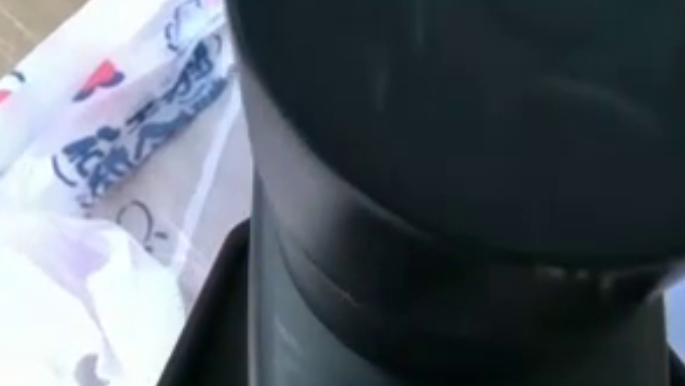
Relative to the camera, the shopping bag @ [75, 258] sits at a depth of 32.8cm.
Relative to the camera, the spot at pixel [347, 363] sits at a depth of 6.6cm.
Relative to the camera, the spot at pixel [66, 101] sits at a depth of 36.9cm.
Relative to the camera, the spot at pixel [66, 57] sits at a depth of 37.0cm.
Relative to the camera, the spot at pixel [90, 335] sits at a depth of 30.1cm.
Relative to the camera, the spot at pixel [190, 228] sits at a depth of 37.0cm.
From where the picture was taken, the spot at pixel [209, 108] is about 38.7cm away.
